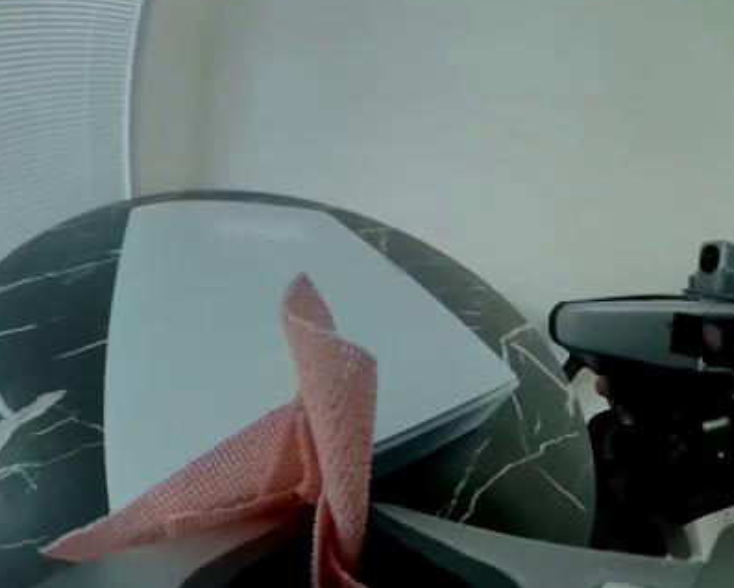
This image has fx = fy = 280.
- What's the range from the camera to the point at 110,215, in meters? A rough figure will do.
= 0.36
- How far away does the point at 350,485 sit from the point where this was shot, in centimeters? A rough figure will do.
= 7
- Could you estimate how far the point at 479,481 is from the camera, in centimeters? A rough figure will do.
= 17
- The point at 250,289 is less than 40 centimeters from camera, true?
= yes
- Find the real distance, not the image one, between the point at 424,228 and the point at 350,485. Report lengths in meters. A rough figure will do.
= 0.86
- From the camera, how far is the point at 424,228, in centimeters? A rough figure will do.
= 87
